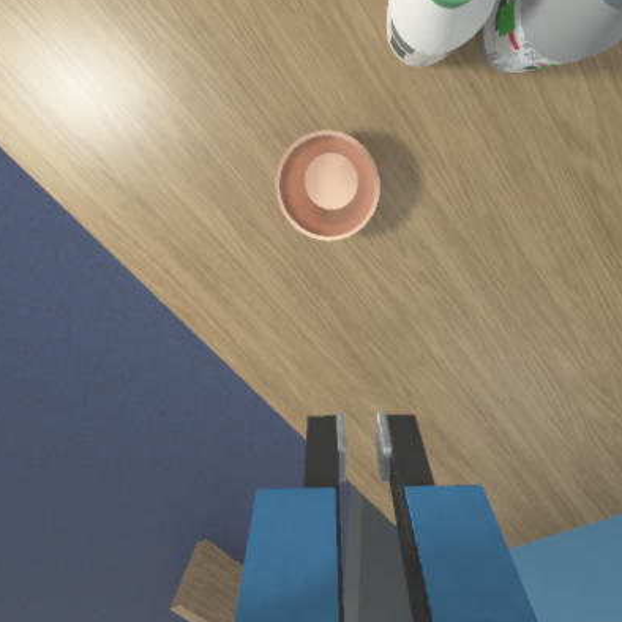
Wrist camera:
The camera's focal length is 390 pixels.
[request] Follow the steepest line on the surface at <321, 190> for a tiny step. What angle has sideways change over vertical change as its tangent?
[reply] 90°
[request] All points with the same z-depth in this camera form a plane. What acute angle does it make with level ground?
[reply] 28°
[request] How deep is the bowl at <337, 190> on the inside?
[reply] 3 centimetres
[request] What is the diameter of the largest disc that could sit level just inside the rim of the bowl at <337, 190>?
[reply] 8 centimetres
